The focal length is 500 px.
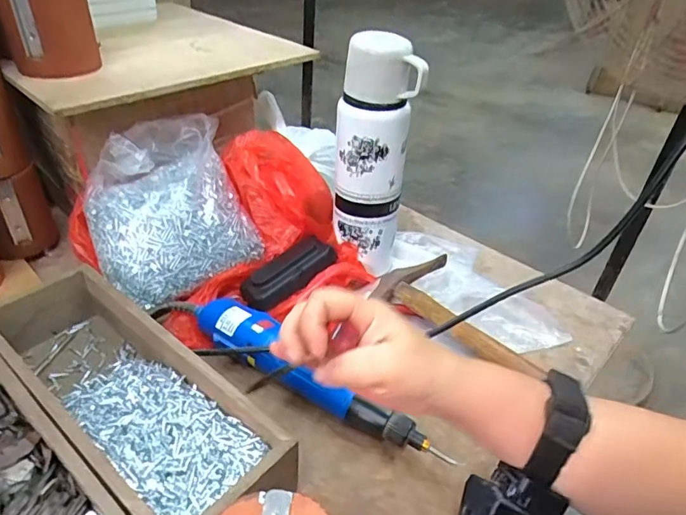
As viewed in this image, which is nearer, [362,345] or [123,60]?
[362,345]

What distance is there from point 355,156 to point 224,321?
0.21 m

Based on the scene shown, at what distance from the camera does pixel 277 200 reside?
0.51 metres

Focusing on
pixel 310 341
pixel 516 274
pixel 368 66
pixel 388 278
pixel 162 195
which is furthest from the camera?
pixel 516 274

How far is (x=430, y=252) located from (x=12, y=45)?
0.48 metres

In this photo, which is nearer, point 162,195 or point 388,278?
point 162,195

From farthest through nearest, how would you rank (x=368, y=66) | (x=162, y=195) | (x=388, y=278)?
(x=388, y=278) → (x=162, y=195) → (x=368, y=66)

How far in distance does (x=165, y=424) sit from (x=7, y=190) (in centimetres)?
32.5

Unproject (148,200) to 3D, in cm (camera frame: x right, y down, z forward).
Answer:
(-19.5, -5.8, 50.8)

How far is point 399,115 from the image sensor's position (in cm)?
49.2

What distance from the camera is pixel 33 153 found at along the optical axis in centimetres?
60.9

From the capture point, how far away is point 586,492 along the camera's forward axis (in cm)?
30.4

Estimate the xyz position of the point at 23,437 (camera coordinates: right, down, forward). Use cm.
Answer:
(-21.9, 12.3, 34.5)

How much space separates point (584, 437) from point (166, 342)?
30.4cm

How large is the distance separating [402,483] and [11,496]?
26.8 centimetres

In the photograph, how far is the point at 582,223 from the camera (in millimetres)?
2456

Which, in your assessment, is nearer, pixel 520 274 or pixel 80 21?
pixel 80 21

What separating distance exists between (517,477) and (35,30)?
1.761 ft

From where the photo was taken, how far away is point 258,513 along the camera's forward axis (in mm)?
273

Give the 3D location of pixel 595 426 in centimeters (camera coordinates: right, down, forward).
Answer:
(15.4, 10.3, 30.9)

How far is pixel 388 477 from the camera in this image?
15.74 inches

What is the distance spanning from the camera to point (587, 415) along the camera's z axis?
311 millimetres

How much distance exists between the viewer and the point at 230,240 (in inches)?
21.19
